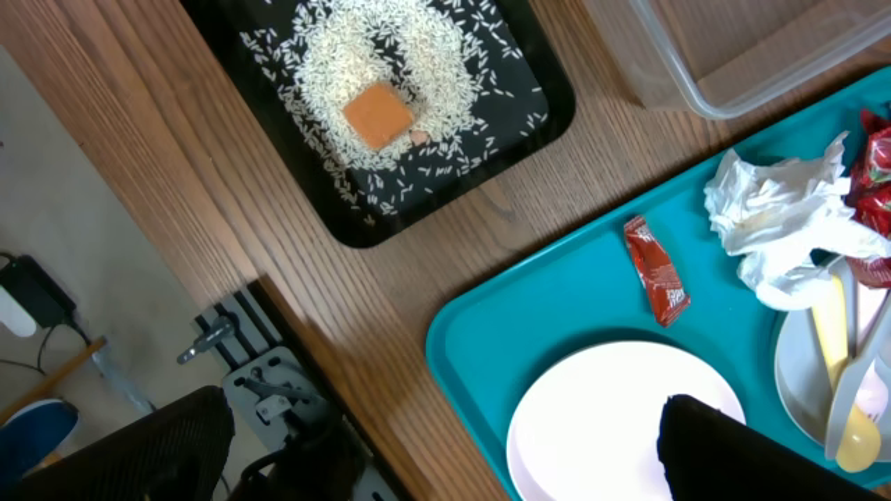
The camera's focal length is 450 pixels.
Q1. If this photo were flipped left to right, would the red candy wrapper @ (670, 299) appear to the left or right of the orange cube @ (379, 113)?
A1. left

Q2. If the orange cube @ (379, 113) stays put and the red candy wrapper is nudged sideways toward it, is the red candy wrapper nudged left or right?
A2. left

